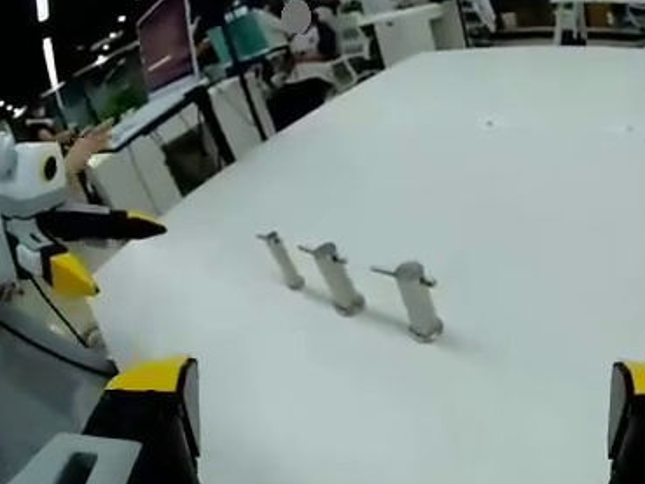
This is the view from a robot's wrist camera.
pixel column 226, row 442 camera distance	0.25 meters
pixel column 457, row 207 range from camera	0.38 meters
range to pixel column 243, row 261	0.44 meters
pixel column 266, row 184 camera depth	0.61 meters
